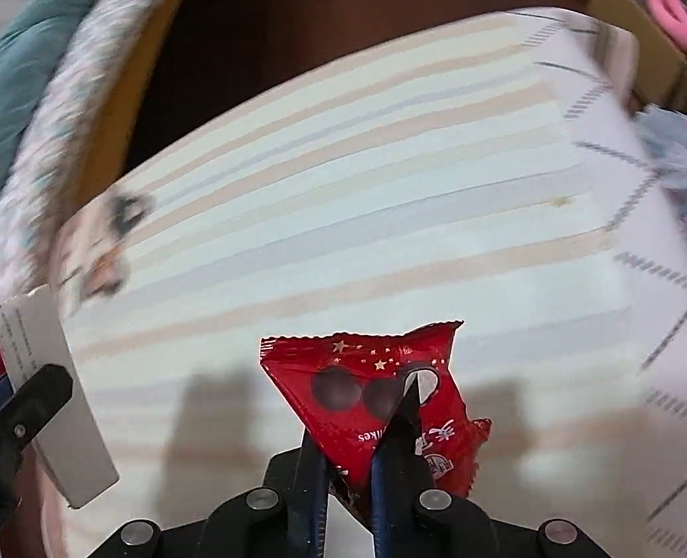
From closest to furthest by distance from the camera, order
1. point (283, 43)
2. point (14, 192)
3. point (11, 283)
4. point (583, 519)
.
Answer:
point (583, 519) → point (11, 283) → point (14, 192) → point (283, 43)

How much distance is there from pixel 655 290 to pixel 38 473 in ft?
1.807

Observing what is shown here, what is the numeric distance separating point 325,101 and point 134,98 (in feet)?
2.016

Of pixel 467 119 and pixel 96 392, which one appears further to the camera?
pixel 96 392

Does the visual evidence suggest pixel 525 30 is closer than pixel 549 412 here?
No

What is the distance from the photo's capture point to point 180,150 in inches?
13.01

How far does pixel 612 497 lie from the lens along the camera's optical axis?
0.429ft

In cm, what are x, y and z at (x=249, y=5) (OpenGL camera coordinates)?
(-33.7, 100.6, -122.1)

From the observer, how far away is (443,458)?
0.341ft

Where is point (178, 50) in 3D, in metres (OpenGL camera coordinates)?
(-0.633, 0.900, -1.316)

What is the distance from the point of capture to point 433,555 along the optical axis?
2.40 inches

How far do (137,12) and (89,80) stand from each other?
0.792 feet

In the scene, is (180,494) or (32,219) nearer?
(180,494)

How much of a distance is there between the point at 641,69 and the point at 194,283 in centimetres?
73.3

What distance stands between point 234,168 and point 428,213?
0.154 m

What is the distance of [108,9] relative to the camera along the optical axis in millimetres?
638

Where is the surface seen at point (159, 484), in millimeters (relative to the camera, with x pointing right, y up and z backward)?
(-128, -139, -236)

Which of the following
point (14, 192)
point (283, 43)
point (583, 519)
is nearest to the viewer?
point (583, 519)

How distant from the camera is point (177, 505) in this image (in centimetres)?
22.5

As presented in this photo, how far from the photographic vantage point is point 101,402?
0.286 metres

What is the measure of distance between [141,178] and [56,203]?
8.91 inches

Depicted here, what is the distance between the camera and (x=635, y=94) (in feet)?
1.718

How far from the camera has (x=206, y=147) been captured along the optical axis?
31.2cm
